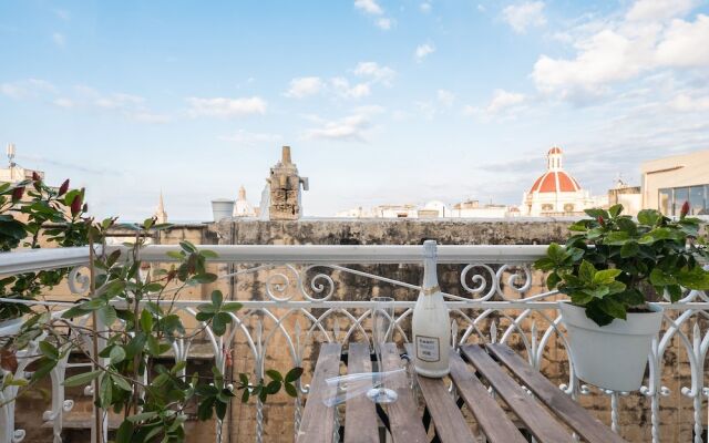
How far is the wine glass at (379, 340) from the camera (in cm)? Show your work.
Edge pixels: (382, 296), (382, 403)
Real size ≈ 27.1 cm
Size in pixels = 403 - 296 = 107 px
Focal length ≈ 330 px
Distance = focal length · real size / size in pixels = 330 · 27.1 / 107 = 83.6 cm
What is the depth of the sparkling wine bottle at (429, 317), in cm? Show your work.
Edge pixels: (432, 240), (431, 378)
Real size ≈ 37.4 cm
Size in pixels = √((432 - 431)² + (378 - 240)²) = 138 px
Distance = focal length · real size / size in pixels = 330 · 37.4 / 138 = 89.4 cm
